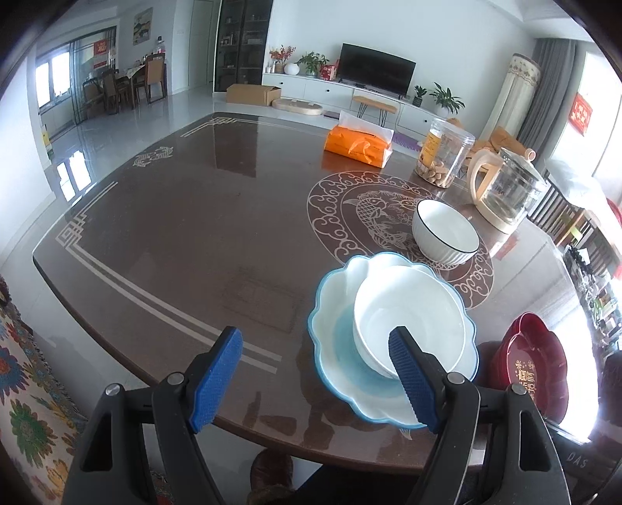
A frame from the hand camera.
Q1. The scalloped blue-rimmed plate at x=334, y=310 vs the dark glossy table at x=175, y=233, which is nearer the lens?
A1. the scalloped blue-rimmed plate

Q2. Which is at a greater distance from the camera, the orange tissue pack at x=357, y=145 or the white bowl at x=408, y=310?
A2. the orange tissue pack

Q3. Please report the distance between the lens and point x=136, y=333.
A3. ~198 millimeters

Q4. please estimate depth for point x=311, y=197
A4. ~383 millimeters

Q5. What's the distance to point x=303, y=330 from the camera position?
A5. ~240 millimeters

